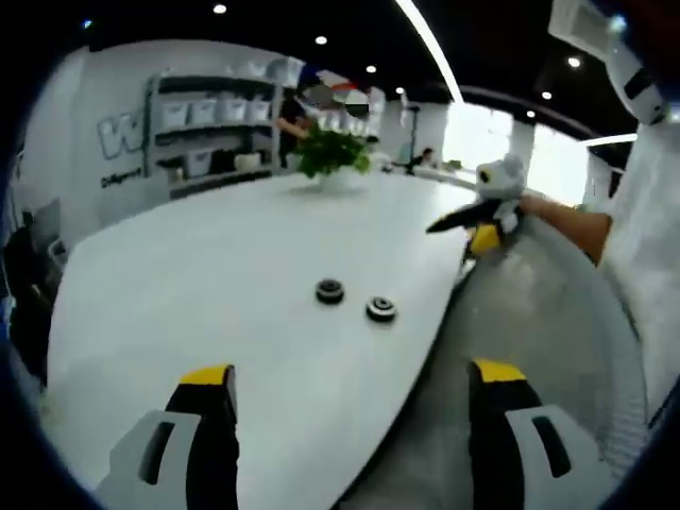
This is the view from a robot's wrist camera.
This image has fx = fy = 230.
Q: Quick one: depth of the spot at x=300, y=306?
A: Approximately 31.6 cm.
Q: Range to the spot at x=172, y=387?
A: Approximately 16.4 cm.
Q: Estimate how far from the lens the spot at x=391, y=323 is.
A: Approximately 29.9 cm.
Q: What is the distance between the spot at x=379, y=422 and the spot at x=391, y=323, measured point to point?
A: Approximately 14.5 cm.
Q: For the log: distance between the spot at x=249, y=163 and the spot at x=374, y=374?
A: Approximately 265.1 cm.
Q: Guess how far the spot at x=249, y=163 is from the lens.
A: Approximately 225.6 cm.
